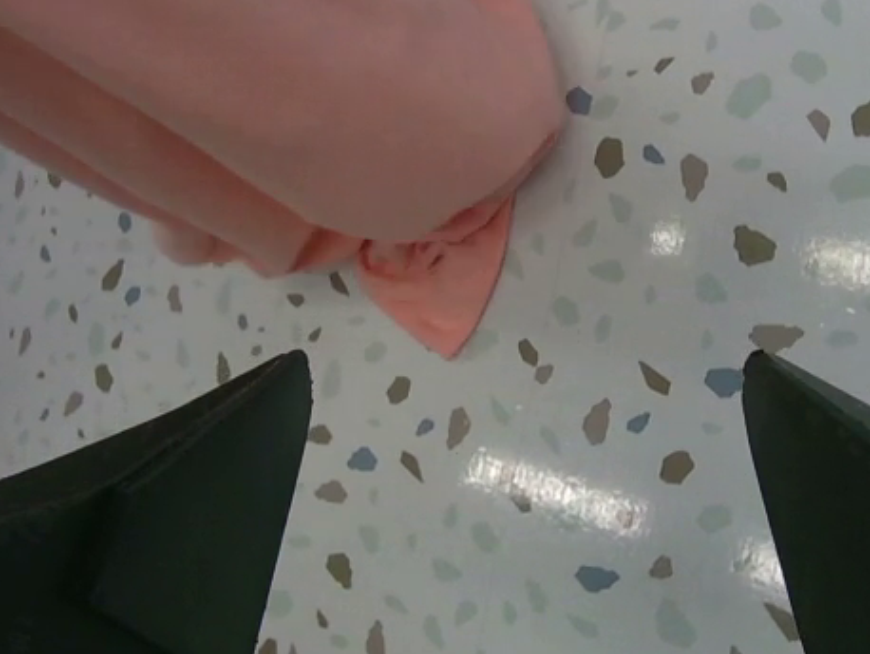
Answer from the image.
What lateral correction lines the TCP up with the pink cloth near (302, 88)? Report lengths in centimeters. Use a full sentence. For the fingers to line up with the pink cloth near (302, 88), the hand should shift 8cm to the left.
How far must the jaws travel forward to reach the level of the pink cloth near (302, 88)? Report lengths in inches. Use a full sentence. For the fingertips to be even with the pink cloth near (302, 88), the arm must advance 5in.
